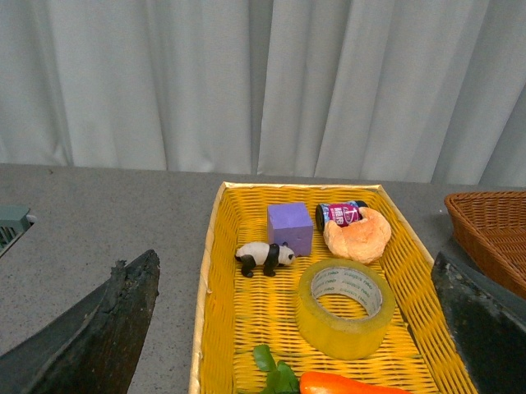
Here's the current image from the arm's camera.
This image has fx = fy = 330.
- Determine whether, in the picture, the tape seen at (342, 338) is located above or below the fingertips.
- below
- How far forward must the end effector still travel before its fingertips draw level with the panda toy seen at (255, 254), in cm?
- 26.8 cm
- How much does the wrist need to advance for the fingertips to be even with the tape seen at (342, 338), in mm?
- 145 mm
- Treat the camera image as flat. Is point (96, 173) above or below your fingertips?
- above
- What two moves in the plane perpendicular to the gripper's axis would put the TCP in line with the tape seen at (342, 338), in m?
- right: 0.073 m; down: 0.227 m
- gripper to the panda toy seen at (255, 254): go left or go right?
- left
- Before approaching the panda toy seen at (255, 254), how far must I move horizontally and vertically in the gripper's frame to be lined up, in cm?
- left: 2.0 cm; down: 21.4 cm
